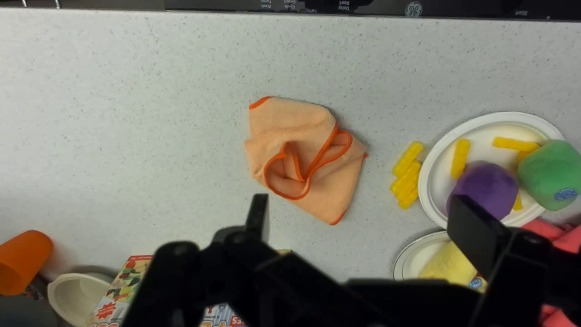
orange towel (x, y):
x=312, y=150
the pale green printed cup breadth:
No pale green printed cup in this image.
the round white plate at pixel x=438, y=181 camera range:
44.4 cm.
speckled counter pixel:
x=135, y=114
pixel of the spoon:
Not in the image.
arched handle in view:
Nope.
